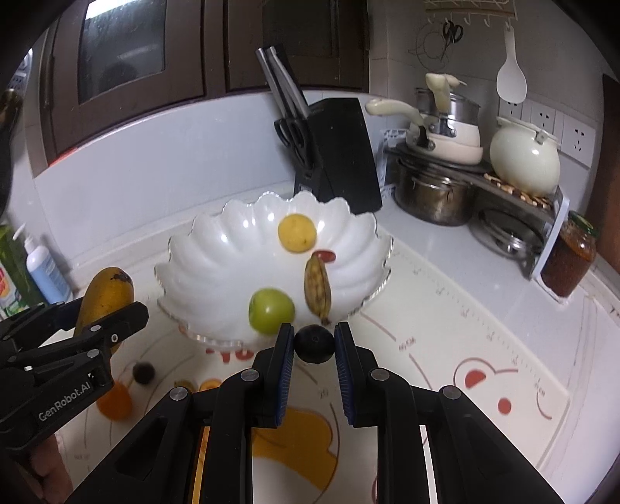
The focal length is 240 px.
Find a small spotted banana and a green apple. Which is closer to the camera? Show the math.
Small spotted banana: pixel (318, 289), depth ~ 26.2 cm
Green apple: pixel (271, 310), depth ~ 22.2 cm
Compare the depths: 22.2 < 26.2
Answer: green apple
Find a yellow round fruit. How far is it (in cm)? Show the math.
Location: (297, 233)
Edge pixels: (294, 213), (300, 253)
Size in the image = sqrt((300 - 294)**2 + (253 - 213)**2) = 40 px
Actual size ~ 5.7 cm
Distance from the camera = focal length * actual size / size in the image = 240 * 5.7 / 40 = 34.2 cm
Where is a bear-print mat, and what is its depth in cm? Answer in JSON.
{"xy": [484, 349], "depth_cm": 22.0}
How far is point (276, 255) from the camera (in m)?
0.358
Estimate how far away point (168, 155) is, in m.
0.321
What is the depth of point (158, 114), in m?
0.272
